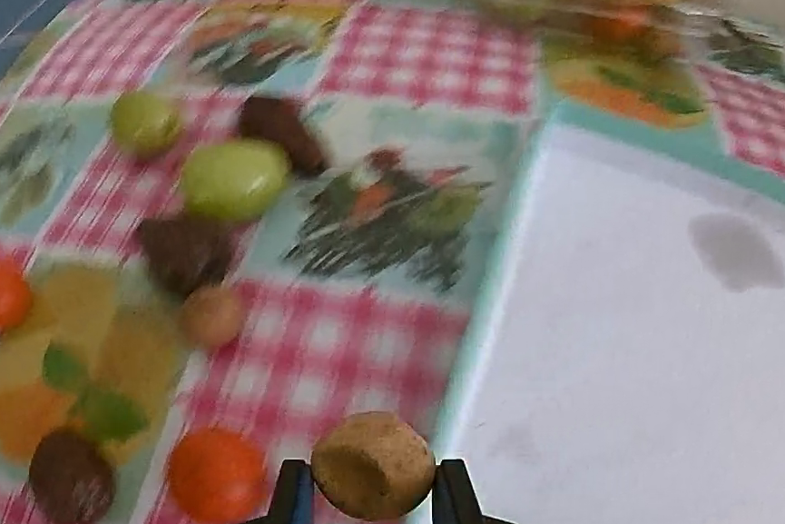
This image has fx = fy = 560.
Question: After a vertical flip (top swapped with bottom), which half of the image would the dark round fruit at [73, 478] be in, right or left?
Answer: Left

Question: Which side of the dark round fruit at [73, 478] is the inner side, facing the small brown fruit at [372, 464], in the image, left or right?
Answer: Right

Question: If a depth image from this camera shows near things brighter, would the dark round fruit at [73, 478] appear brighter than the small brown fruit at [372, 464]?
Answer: No

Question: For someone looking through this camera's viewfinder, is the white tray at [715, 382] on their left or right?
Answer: Right

